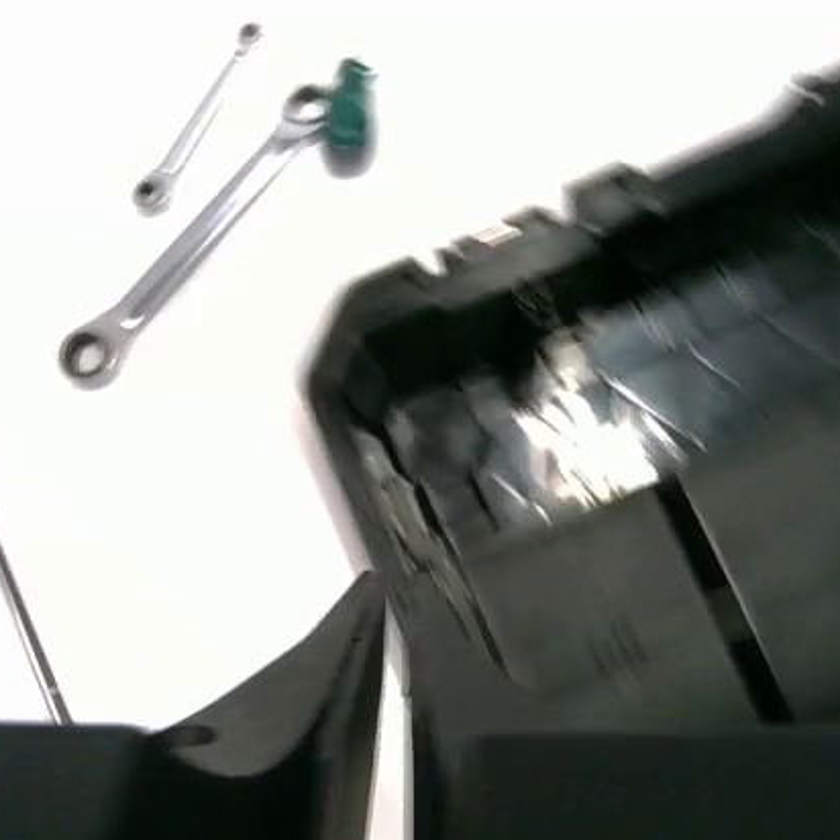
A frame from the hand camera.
Which way should the gripper move sideways to bump into the long wrench @ (92, 351), right or left, from the camera's view?
left
To keep the long wrench @ (92, 351) in view, which half of the photo should you cover, the right or left?
right
